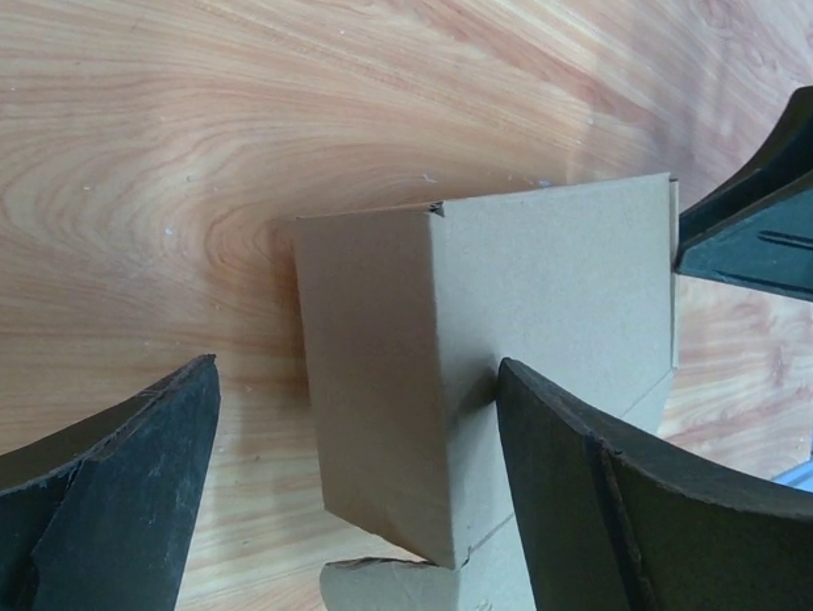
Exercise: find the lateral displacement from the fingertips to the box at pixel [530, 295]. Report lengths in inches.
2.0 inches to the right.

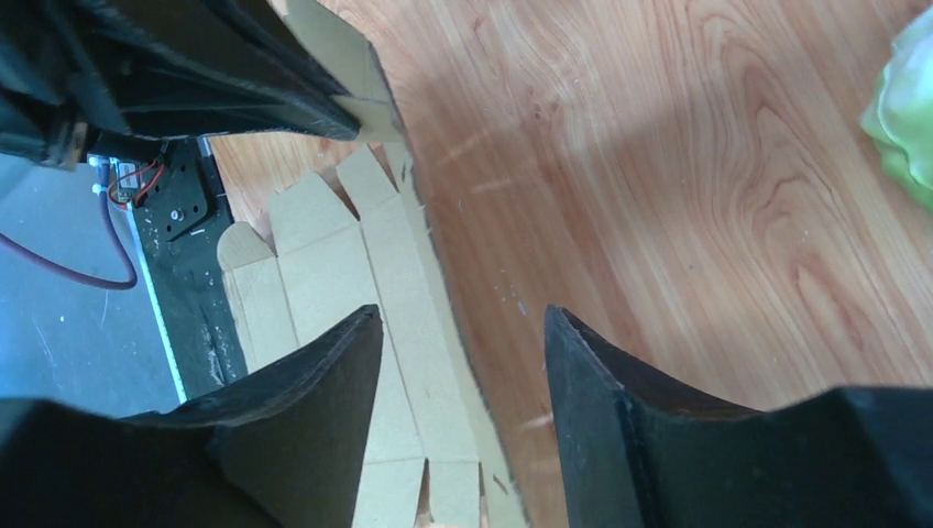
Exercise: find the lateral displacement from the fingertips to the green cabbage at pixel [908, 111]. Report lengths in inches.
6.7 inches to the right.

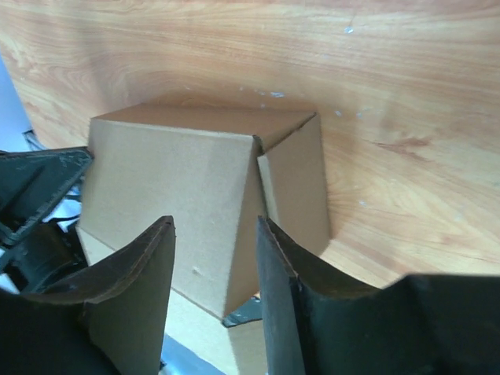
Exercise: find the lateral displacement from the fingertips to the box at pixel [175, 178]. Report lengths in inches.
0.6 inches to the left.

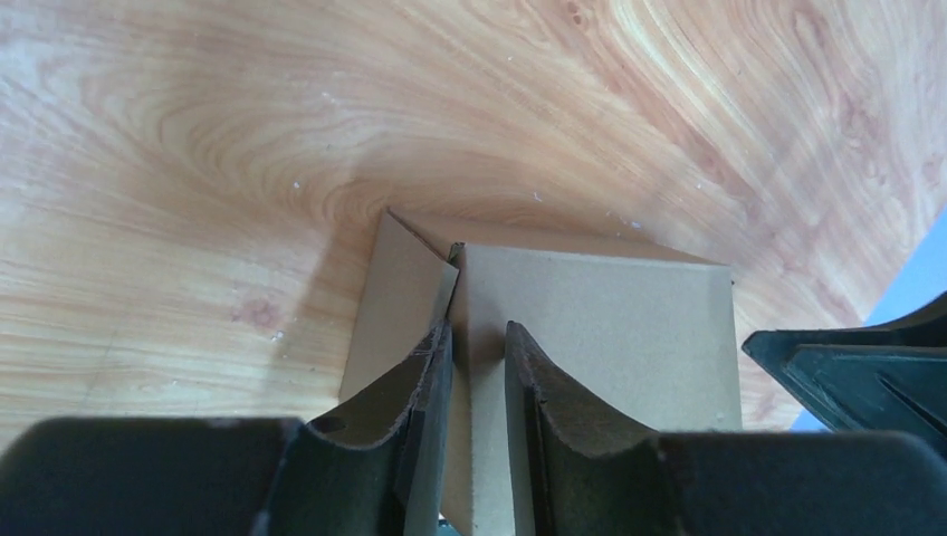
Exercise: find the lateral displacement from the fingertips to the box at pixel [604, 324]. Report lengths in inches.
1.8 inches to the right.

